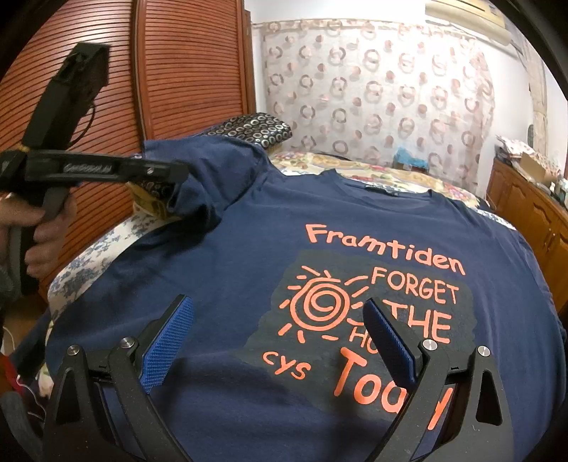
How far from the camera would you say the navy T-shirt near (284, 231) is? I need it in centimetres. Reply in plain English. Approximately 27.1 centimetres.
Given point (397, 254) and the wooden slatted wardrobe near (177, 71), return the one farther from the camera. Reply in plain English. It's the wooden slatted wardrobe near (177, 71).
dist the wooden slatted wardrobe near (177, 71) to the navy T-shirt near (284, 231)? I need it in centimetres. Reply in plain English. Around 94.7 centimetres.
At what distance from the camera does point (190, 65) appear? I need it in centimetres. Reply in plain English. I'd say 73.3 centimetres.
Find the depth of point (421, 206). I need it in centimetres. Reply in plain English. 30.4 centimetres from the camera.
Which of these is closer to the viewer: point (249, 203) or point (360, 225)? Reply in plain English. Should be point (360, 225).
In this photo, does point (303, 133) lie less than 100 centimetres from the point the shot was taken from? no
